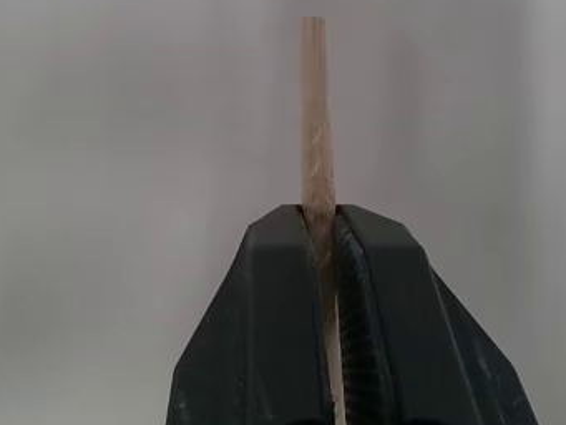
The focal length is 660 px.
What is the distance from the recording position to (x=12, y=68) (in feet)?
0.38

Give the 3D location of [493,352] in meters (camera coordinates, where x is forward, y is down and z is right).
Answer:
(0.070, 0.015, 0.022)

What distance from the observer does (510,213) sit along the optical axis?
0.457 ft

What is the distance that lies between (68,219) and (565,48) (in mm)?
114

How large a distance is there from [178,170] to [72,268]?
0.03 m

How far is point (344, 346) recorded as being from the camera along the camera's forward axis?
0.271ft

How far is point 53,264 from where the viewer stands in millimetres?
111

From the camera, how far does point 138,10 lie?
0.399 feet

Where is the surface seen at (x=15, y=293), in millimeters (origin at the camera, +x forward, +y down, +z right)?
(109, 13, -45)

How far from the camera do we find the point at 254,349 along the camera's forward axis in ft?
0.22

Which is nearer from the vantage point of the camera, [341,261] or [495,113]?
[341,261]

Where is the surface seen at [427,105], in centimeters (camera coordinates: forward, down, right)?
(13.6, -2.2, 3.0)

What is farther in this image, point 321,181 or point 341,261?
point 321,181

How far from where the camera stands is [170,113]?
120 millimetres

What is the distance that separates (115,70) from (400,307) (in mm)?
74

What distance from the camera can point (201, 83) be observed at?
0.12m

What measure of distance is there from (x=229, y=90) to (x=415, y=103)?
0.04m

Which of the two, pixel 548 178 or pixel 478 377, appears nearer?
pixel 478 377

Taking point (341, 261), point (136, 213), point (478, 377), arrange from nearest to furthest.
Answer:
point (478, 377)
point (341, 261)
point (136, 213)

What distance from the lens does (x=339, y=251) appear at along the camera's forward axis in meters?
0.09

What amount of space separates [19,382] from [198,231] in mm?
39

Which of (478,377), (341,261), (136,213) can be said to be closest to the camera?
(478,377)
